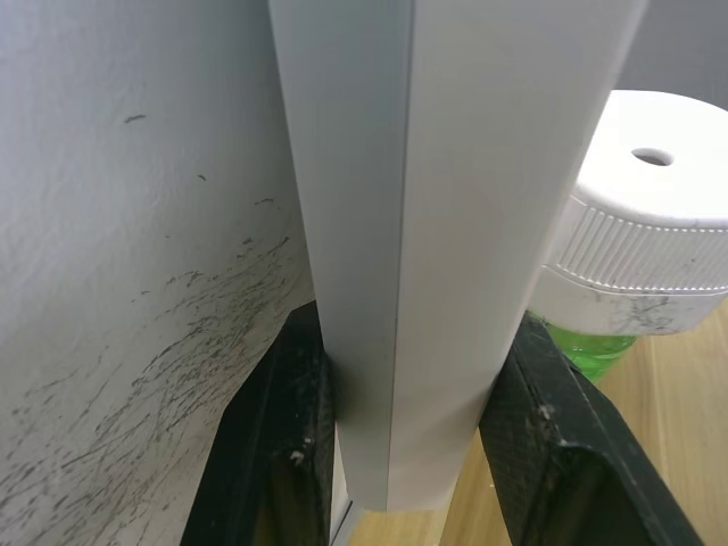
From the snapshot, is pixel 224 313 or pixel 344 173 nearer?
pixel 344 173

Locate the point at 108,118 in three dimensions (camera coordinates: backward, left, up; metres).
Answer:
(-0.057, 0.032, 0.019)

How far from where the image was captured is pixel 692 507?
28.4 centimetres

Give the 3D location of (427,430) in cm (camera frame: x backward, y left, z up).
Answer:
(-7.8, -1.1, -2.8)

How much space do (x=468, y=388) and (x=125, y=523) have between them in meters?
0.072

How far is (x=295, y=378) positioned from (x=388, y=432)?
0.075ft

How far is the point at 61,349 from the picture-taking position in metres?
0.063

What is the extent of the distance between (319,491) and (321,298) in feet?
0.087

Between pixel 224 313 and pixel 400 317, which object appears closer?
pixel 400 317

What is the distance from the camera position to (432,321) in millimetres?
60

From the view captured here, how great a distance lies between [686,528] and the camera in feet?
0.176

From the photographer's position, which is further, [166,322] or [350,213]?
[166,322]

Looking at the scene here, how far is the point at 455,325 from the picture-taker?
61mm

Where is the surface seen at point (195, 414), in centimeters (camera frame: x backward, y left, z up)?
(-9.3, 3.5, -3.0)

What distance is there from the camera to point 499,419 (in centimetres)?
7.1

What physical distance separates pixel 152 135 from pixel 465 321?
0.165ft

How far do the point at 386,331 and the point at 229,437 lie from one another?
26mm

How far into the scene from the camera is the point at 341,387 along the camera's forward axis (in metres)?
0.073

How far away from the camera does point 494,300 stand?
2.30 inches

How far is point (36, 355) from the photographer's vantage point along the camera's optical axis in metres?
0.060
